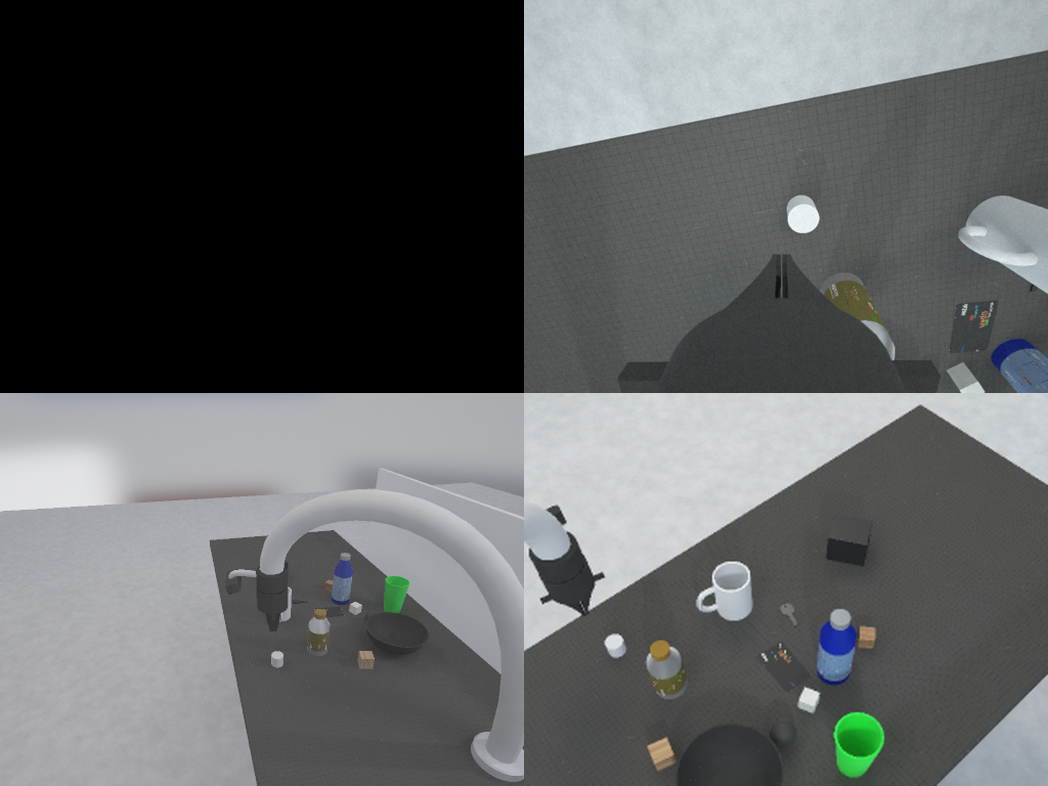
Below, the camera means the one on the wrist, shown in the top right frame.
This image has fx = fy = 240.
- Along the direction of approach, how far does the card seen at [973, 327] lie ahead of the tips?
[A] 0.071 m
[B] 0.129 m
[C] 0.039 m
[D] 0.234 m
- [B]
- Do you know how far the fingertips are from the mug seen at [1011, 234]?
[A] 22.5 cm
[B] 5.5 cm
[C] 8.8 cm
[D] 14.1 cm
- [A]
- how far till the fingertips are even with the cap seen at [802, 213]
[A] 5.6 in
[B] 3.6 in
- [B]
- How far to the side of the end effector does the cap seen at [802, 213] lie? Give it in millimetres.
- 20 mm to the right
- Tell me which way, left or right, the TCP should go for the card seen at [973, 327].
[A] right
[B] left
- [A]
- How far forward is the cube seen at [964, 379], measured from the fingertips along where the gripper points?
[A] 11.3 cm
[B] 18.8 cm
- [A]
